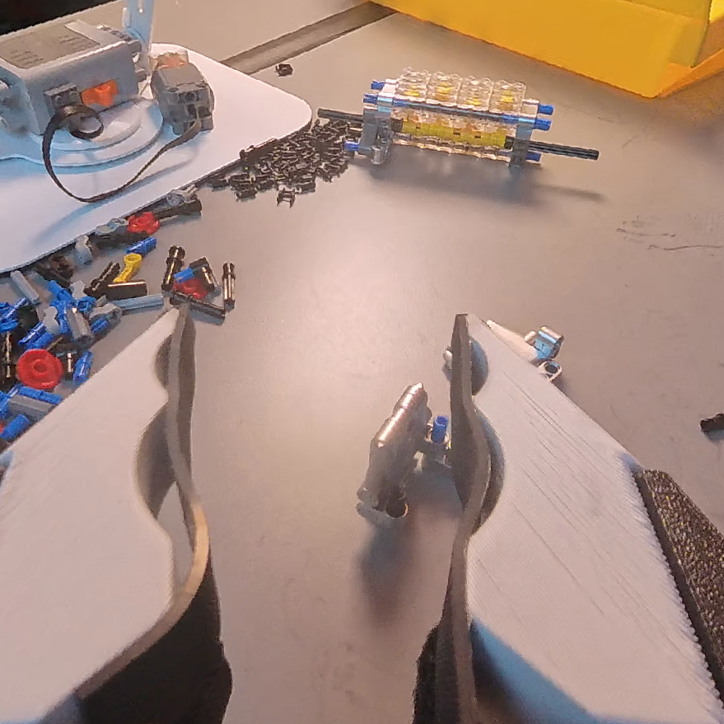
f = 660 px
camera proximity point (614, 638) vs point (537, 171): point (614, 638)
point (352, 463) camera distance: 23.1cm
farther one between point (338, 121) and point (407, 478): point (338, 121)
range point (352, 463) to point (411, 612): 5.6cm
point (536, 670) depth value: 6.6cm
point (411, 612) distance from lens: 19.4cm
